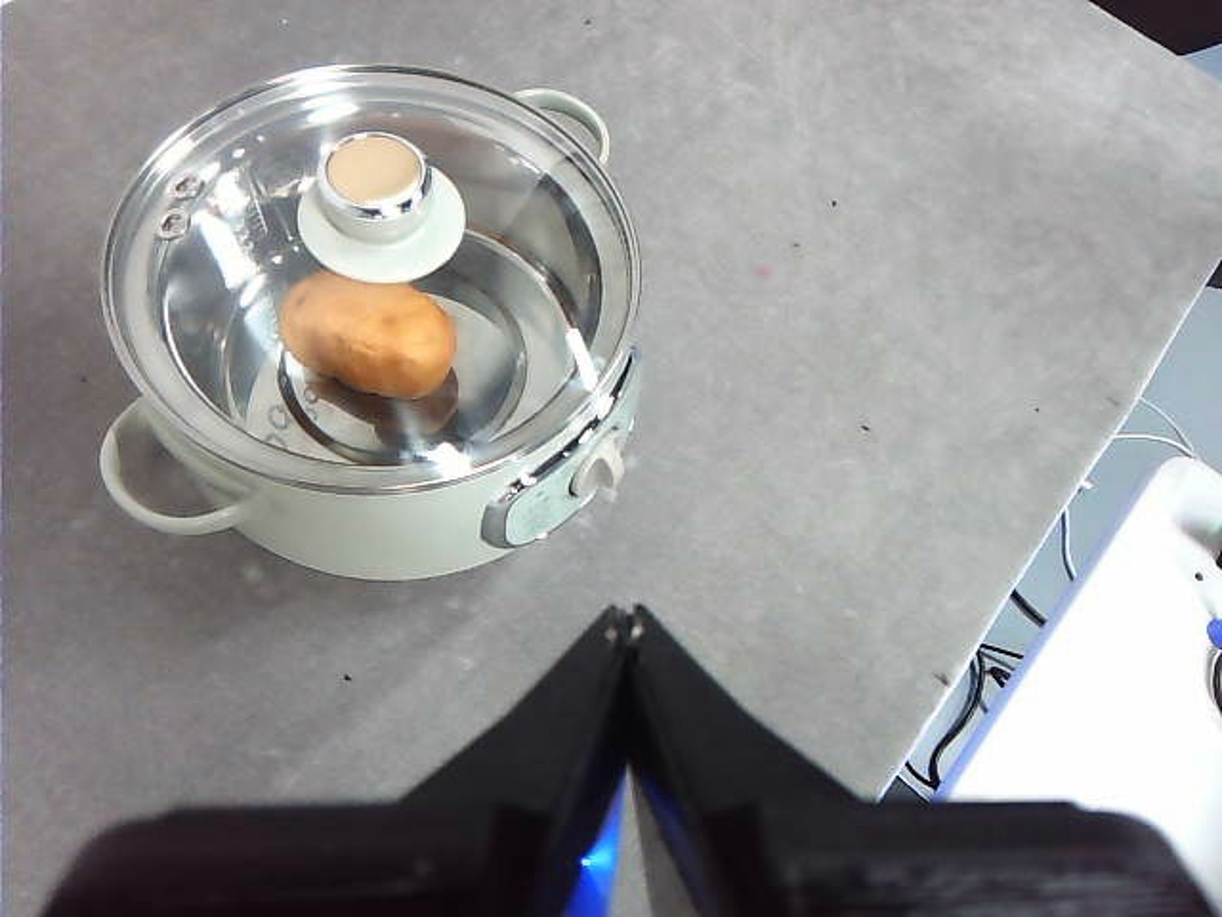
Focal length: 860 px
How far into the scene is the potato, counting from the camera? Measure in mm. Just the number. 427
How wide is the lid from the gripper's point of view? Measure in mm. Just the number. 238
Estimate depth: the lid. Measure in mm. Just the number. 359
